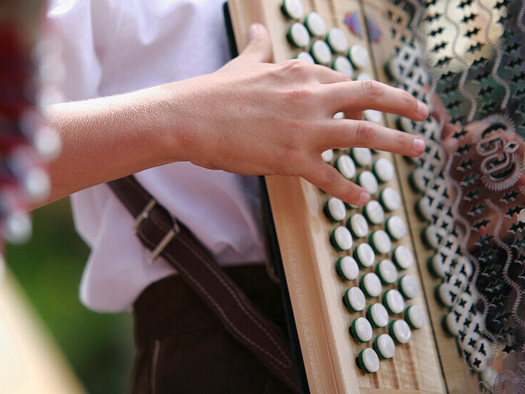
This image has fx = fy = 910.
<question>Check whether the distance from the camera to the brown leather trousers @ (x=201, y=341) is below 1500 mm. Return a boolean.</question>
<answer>true</answer>
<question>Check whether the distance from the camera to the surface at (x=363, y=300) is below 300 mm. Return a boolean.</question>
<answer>false</answer>
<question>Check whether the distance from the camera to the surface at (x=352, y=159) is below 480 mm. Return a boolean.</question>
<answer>false</answer>
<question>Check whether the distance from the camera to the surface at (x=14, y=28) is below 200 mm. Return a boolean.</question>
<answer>false</answer>
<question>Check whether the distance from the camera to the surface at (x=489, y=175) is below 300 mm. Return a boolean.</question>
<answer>false</answer>
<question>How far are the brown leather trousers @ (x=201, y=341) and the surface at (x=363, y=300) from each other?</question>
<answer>13.3 cm</answer>
